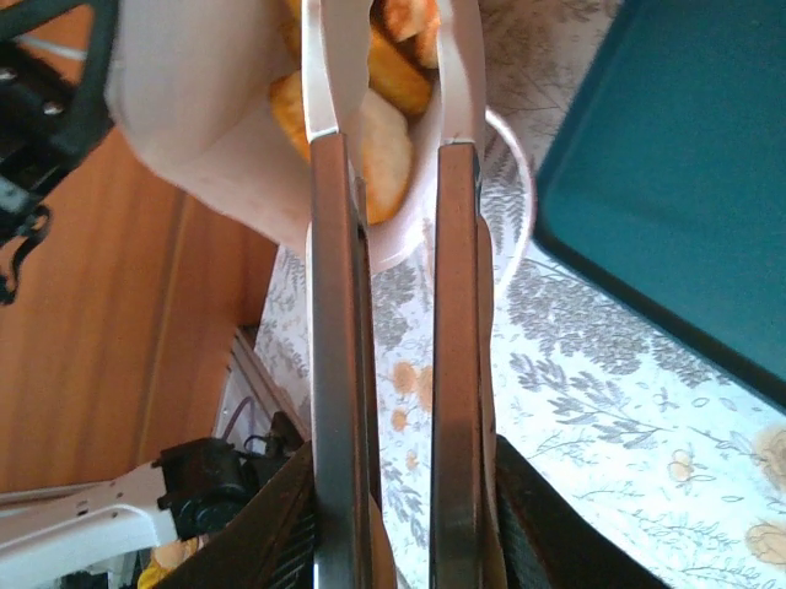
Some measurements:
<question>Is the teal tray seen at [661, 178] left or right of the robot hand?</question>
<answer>For the teal tray seen at [661, 178], it's right.</answer>
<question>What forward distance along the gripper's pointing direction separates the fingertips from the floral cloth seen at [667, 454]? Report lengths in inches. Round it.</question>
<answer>4 inches or so.</answer>
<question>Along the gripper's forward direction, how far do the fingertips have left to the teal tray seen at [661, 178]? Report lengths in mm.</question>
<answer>186 millimeters or so.</answer>
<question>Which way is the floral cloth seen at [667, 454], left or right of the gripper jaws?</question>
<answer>I'm going with right.</answer>
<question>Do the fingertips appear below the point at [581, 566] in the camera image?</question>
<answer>No.</answer>
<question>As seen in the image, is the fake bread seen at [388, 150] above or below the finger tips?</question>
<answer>The fake bread seen at [388, 150] appears above the finger tips in the image.</answer>
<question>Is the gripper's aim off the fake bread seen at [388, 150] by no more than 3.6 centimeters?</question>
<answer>yes</answer>
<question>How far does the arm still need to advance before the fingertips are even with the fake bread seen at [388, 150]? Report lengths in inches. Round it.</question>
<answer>Roughly 9 inches ahead of the tips.</answer>
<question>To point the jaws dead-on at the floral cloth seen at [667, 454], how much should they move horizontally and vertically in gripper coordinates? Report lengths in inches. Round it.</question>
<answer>Move 5 inches right and 4 inches down.</answer>
